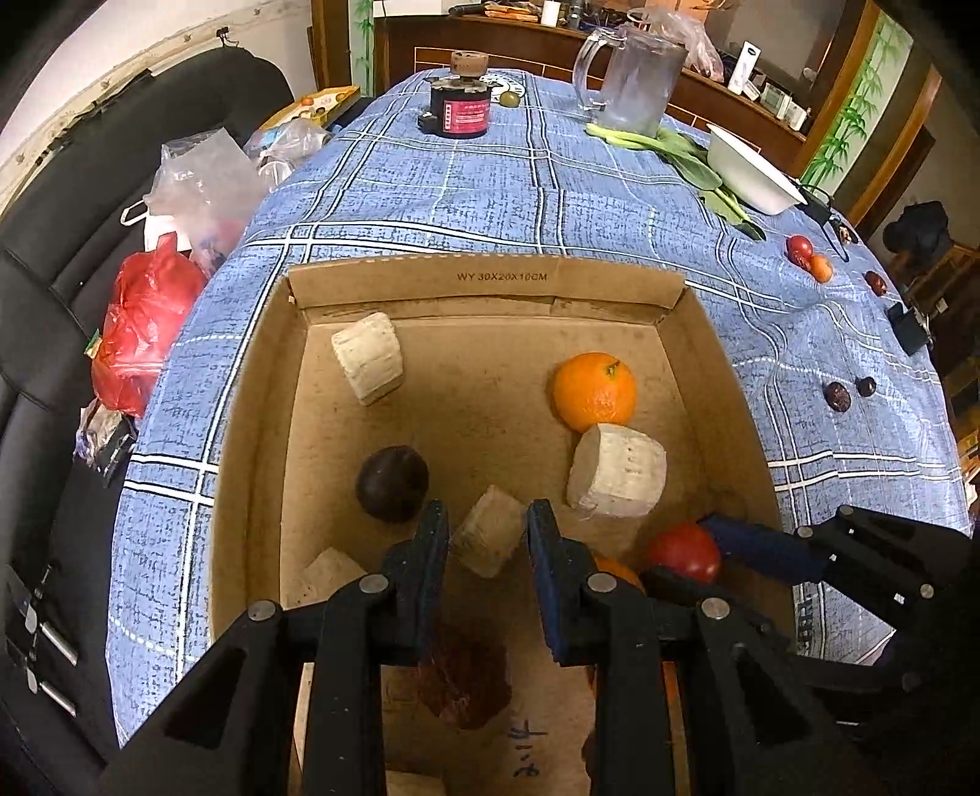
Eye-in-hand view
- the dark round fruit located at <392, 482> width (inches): 1.0
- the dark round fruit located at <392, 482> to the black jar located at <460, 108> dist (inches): 12.9
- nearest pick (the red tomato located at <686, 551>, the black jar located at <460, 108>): red tomato
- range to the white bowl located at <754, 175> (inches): 10.4
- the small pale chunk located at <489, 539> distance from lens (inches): 4.5
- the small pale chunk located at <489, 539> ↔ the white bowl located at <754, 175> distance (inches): 17.0
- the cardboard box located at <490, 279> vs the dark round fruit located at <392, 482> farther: cardboard box
